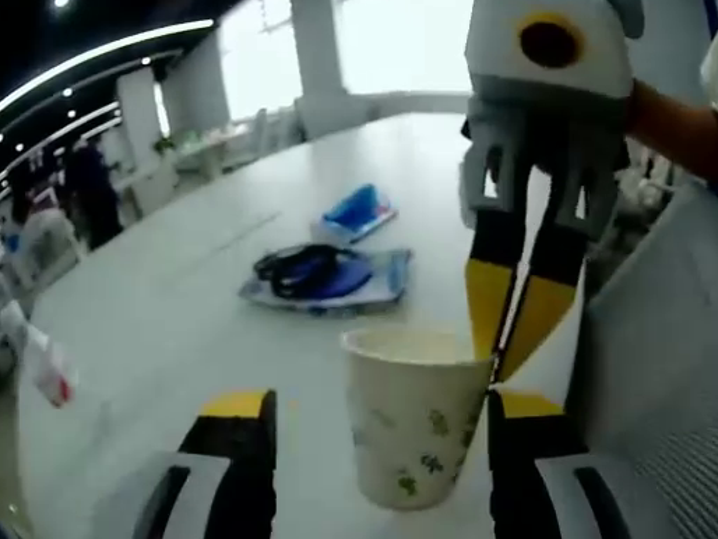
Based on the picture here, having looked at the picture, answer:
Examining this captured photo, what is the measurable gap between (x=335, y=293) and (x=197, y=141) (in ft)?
11.28

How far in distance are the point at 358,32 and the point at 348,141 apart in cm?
194.1

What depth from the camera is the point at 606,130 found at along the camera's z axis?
86 mm

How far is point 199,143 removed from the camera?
2.80 m

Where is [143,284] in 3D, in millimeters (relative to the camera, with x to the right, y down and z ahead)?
(-415, 29, 458)

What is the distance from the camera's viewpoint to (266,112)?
2.43m

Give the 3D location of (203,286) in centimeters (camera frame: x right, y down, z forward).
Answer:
(-24.2, 2.7, 41.4)

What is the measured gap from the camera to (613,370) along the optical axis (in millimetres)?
162

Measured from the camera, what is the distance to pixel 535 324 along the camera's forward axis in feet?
0.32

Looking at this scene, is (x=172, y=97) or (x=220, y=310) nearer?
(x=220, y=310)

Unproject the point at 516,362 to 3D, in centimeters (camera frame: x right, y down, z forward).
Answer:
(6.2, 3.7, 10.2)

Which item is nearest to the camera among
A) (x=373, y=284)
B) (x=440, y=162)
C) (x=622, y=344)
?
(x=622, y=344)

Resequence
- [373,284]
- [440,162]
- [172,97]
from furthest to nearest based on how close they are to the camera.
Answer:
1. [172,97]
2. [440,162]
3. [373,284]

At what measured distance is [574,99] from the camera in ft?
0.27

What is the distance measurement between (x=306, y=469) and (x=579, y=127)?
27.1cm

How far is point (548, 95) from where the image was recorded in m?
0.09

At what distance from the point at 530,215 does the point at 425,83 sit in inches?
87.82

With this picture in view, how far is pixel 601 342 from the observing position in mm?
201

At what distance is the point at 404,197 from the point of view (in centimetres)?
57.7

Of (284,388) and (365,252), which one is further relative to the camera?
(365,252)

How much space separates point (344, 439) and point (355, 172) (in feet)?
2.25

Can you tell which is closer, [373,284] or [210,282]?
[373,284]

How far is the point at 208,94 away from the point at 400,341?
5329 millimetres
